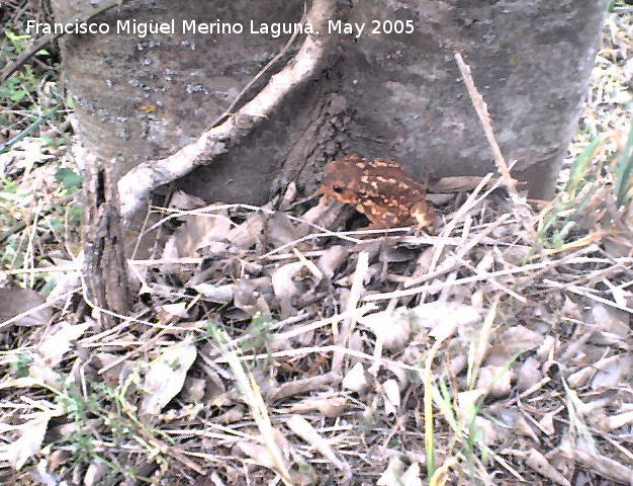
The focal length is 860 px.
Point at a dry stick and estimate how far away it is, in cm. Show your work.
Position in the image: (486, 126)
Edges: (457, 53), (516, 199)
Apparent size = √((516 − 457)² + (199 − 53)²) = 157 px
True size ≈ 11.5 cm
Depth = focal length × true size / apparent size = 860 × 11.5 / 157 = 63.0 cm
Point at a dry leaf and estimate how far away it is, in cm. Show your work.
Position in the image: (167, 376)
Edges: (144, 413), (190, 338)
Apparent size = √((190 − 144)² + (413 − 338)²) = 88 px
True size ≈ 6.0 cm
Depth = focal length × true size / apparent size = 860 × 6.0 / 88 = 58.6 cm
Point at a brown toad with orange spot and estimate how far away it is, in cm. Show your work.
Position in the image: (378, 191)
Edges: (326, 168), (435, 217)
Apparent size = √((435 − 326)² + (217 − 168)²) = 120 px
True size ≈ 9.4 cm
Depth = focal length × true size / apparent size = 860 × 9.4 / 120 = 67.4 cm
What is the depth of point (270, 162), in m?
0.716
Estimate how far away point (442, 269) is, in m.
0.627
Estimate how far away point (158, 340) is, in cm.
61.4
